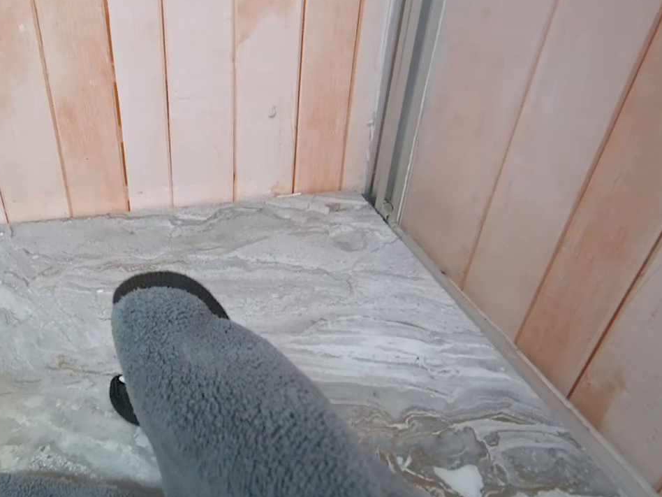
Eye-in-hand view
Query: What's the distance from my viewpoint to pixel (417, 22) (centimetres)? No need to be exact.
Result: It's roughly 48 cm from the lens.
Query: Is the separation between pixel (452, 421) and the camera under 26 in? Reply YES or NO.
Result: YES.
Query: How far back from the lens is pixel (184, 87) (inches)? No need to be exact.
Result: I'd estimate 18 in.
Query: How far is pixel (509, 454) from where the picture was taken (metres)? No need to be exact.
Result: Roughly 0.28 m.
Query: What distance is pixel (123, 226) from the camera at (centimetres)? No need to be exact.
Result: 44 cm, roughly.
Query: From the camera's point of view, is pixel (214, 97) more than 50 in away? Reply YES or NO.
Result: NO.
